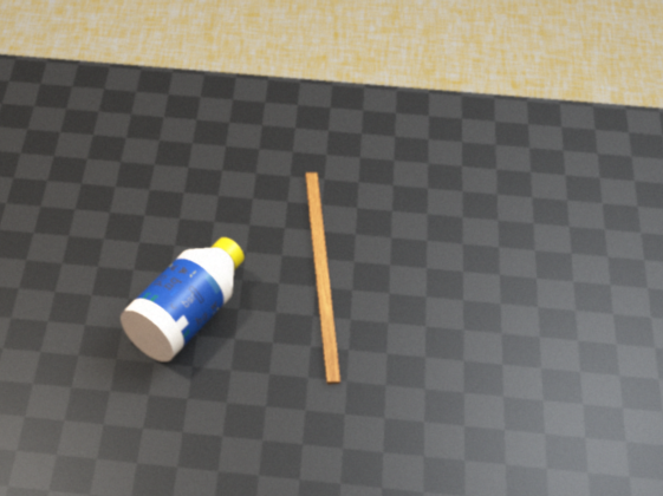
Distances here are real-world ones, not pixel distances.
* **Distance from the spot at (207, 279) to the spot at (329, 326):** 5 inches
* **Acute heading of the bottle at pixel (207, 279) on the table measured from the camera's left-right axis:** 56 degrees
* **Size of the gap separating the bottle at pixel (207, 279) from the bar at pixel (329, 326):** 3 inches
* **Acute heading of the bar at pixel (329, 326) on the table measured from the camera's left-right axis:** 85 degrees
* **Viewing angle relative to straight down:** 40 degrees
